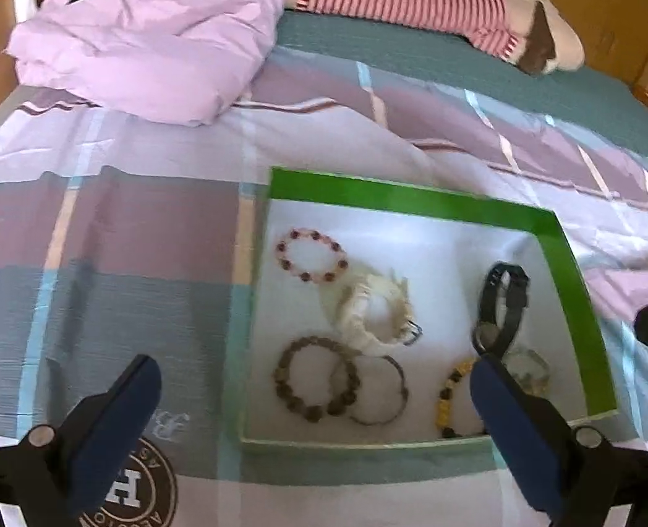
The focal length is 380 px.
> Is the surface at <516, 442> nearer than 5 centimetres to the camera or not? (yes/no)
no
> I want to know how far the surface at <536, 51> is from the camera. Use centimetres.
73 centimetres
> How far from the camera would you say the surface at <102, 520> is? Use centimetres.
18 centimetres
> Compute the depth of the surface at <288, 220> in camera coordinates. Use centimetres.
33 centimetres
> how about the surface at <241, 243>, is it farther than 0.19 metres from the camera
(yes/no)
yes
